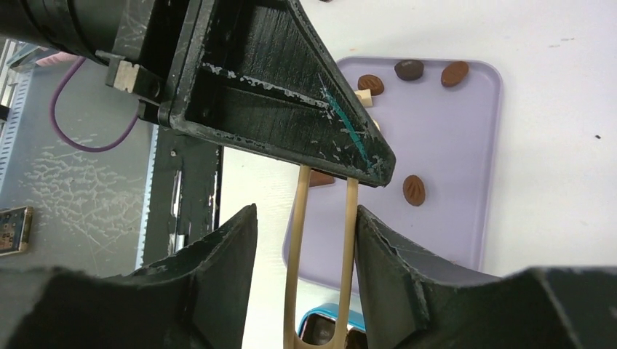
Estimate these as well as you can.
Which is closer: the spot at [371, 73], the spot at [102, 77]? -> spot at [371, 73]
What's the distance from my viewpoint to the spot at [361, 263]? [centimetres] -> 12.2
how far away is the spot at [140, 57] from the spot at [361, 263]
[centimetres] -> 10.7
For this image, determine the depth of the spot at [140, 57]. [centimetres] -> 10.3
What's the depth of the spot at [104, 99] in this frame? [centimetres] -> 58.1
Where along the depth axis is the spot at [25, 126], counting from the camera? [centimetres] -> 62.4
